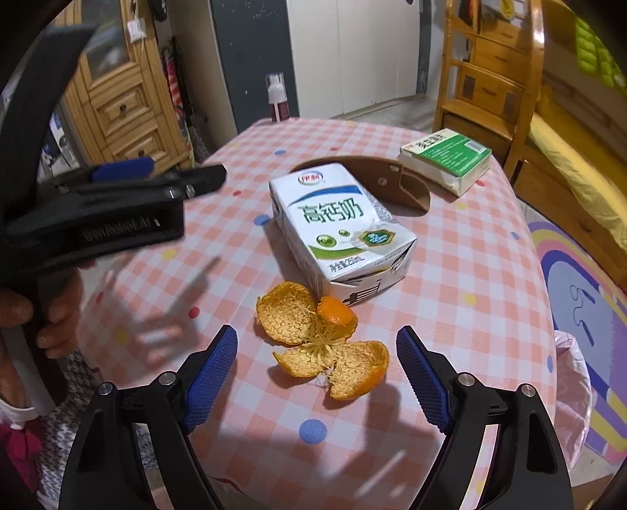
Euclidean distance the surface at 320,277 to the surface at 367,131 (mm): 302
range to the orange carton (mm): Can't see any orange carton
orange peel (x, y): 323,339
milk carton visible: Y
